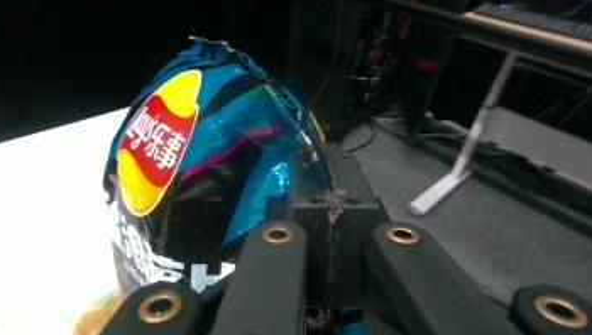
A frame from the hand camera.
1. Depth reading at the point at (16, 26) (centimeters)? Leave out the unit.
102.6
2. In this picture, how far from the camera is the point at (82, 236) (centimeters)? Leave out the unit.
44.6
3. From where this photo was taken, how far away is the point at (63, 190) (centimeters)? Leave out the unit.
50.4
4. Tell me the distance from the camera to the point at (450, 141). Measure in centimeters. Leave out the unit.
198.6
5. What's the straight distance from the point at (51, 16) over to the point at (82, 236) (centimeters)? Leave out the unit.
96.7
6. Is the camera more than 50 cm away from the point at (515, 264)? Answer yes or no.
yes
7. Of the point at (521, 53) and the point at (51, 16), which one is farther from the camera?
point at (51, 16)
